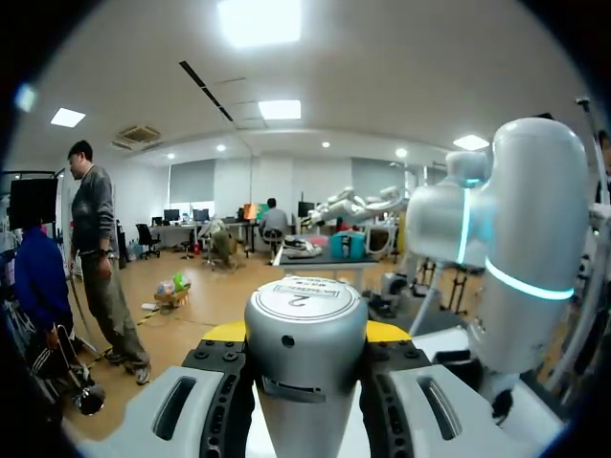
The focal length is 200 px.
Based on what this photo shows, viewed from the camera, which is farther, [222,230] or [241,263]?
[241,263]

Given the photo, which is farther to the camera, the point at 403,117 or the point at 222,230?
the point at 222,230

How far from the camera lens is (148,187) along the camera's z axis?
4.03m

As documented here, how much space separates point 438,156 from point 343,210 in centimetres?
424.2

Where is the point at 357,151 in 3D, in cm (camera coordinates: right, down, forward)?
(122.7, -185.2, 446.8)

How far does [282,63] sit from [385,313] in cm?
286.8

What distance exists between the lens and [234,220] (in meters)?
4.39

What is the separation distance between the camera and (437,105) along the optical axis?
79.25 inches

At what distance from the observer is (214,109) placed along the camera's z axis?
2.44 meters

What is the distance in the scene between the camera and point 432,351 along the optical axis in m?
0.37

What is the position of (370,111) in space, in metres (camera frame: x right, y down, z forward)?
(0.985, -1.837, 2.652)

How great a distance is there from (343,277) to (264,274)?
1.29 metres

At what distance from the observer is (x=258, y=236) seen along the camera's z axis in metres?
4.54

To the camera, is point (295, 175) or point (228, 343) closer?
point (228, 343)

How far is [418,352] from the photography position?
2.41 inches

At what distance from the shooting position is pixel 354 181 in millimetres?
4740

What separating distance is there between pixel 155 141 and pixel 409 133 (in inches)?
202.95

